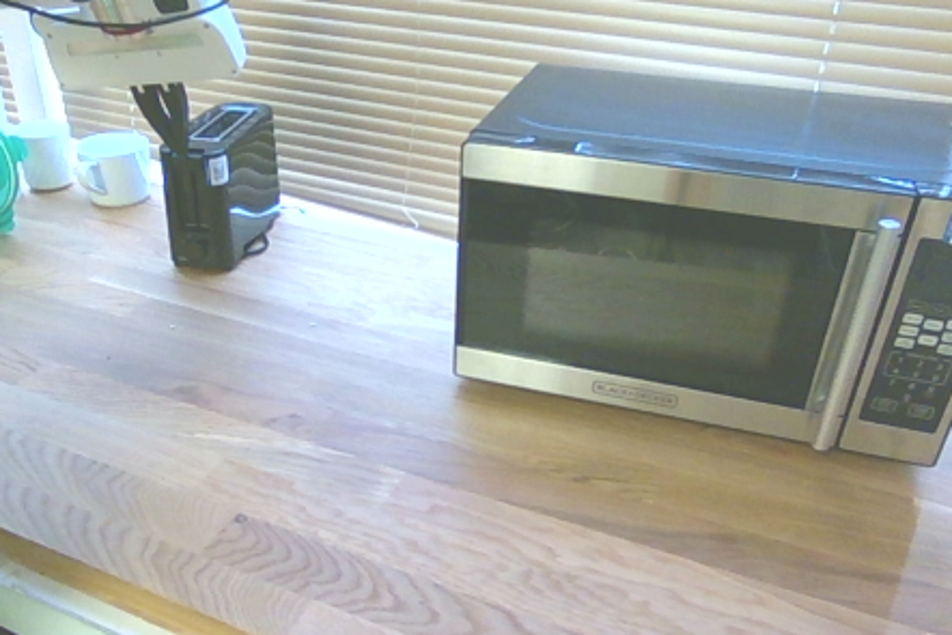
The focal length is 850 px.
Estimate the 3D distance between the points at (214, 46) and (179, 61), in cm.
4.2
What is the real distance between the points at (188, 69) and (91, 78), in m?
0.104
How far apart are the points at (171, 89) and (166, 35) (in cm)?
6.4
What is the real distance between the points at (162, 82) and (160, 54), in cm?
3.8
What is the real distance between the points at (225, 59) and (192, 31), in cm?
3.9
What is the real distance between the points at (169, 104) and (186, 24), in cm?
10.6
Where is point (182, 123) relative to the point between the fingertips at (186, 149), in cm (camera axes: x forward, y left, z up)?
-3.9, -0.6, 2.0
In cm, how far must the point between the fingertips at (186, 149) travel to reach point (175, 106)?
6.5
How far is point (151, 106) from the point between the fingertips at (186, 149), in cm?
6.7
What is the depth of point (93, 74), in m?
0.863
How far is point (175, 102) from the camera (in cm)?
89.0
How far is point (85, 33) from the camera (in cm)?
83.0
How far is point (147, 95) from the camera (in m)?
0.887
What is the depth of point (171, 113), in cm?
90.1
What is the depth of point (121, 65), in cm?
85.4
